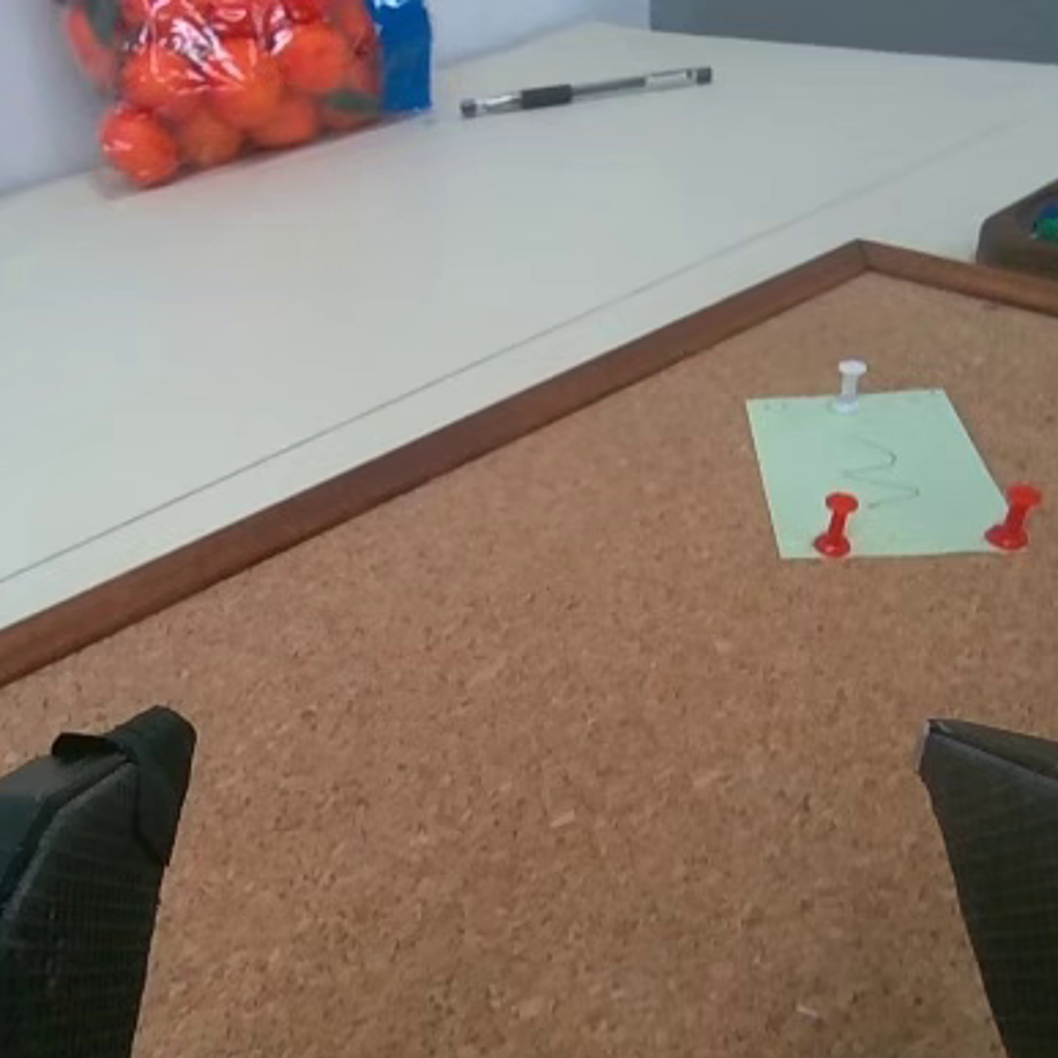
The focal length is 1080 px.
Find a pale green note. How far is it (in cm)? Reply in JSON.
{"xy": [898, 452], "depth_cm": 25.6}
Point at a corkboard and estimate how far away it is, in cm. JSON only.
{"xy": [564, 991], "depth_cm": 15.3}
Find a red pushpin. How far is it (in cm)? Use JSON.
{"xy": [1007, 534], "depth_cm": 22.0}
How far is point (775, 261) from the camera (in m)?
0.40
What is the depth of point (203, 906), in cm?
17.2
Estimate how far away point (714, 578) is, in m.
0.23
